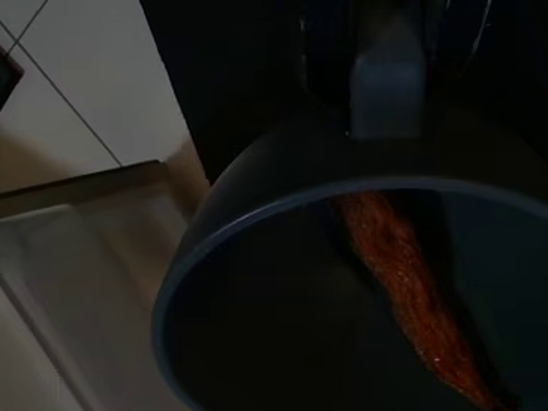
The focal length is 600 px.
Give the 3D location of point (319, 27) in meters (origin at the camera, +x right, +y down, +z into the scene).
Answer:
(0.006, -0.022, 0.072)

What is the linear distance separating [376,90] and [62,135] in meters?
0.913

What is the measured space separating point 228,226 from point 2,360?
1.362 ft

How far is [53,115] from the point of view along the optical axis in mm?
926

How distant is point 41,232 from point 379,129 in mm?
477

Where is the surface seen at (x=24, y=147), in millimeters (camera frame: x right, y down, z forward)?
(-387, -92, 959)

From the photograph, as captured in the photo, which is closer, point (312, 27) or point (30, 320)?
point (312, 27)

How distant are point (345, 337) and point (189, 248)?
11.9cm

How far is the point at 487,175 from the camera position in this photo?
9.5cm

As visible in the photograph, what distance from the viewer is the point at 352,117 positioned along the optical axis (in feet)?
0.306

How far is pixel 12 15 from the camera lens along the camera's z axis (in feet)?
2.972

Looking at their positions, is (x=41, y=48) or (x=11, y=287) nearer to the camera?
(x=11, y=287)

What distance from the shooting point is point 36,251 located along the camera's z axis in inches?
19.86

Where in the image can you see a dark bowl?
[393,313]

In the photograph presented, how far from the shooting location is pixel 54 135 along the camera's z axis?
933mm

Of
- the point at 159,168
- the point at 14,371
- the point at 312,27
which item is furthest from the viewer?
the point at 159,168

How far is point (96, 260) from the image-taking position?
21.35 inches

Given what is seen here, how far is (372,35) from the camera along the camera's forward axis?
3.11 inches
